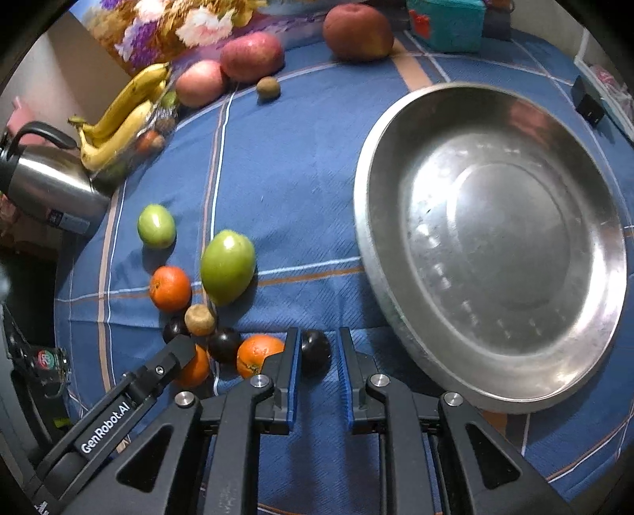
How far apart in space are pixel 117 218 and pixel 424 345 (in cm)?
39.4

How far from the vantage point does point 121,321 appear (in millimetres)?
218

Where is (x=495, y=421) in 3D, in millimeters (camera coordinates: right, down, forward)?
(120, 100, 106)

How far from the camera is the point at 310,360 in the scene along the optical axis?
0.446 ft

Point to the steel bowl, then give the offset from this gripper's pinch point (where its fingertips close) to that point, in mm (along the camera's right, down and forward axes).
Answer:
(380, 222), offset (35, -64, 2)

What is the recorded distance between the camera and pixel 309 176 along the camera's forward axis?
17.3 centimetres

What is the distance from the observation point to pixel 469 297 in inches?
5.09

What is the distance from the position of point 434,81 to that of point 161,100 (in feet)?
1.04

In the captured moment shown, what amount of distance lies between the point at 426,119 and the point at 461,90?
4.6 centimetres

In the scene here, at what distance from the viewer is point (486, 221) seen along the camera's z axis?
5.26 inches

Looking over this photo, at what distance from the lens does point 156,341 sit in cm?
19.5

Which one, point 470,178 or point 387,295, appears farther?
point 470,178

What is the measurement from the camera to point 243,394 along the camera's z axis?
69mm

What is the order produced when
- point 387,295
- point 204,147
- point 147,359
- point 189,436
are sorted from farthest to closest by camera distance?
1. point 204,147
2. point 147,359
3. point 387,295
4. point 189,436

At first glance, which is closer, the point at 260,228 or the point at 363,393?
the point at 363,393

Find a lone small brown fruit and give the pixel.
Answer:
(268,88)

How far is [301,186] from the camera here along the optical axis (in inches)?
6.84

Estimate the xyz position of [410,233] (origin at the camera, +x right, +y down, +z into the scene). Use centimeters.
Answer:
(6.0, -2.4, 14.5)

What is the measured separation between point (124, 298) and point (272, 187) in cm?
22.1

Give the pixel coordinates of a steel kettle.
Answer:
(48, 186)
